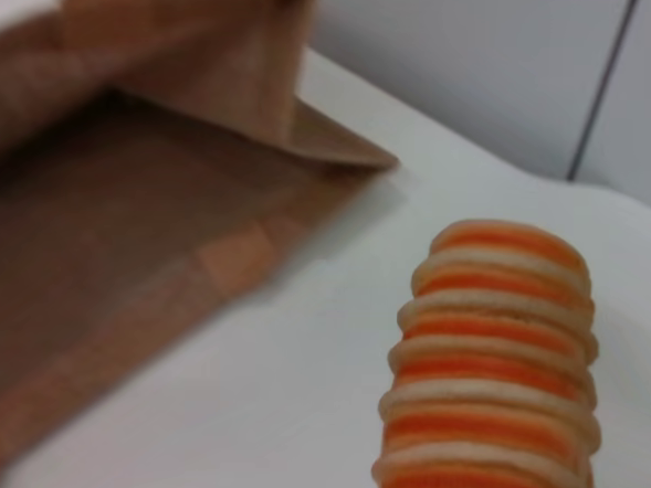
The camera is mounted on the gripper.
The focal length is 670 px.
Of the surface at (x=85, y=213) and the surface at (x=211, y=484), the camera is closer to the surface at (x=211, y=484).
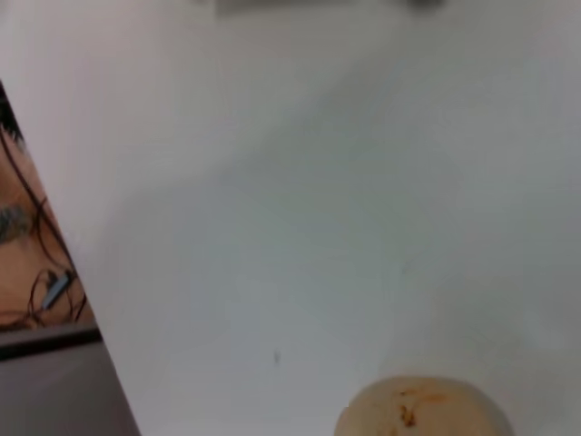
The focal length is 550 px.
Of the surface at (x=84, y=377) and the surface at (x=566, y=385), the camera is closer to the surface at (x=566, y=385).
